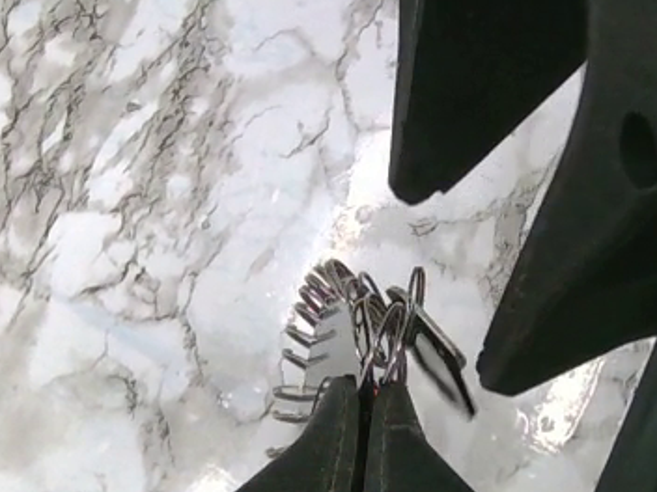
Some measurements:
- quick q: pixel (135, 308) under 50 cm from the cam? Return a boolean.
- true
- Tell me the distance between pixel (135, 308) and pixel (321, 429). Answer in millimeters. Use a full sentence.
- Going straight from pixel (135, 308) to pixel (321, 429) covers 241 mm.
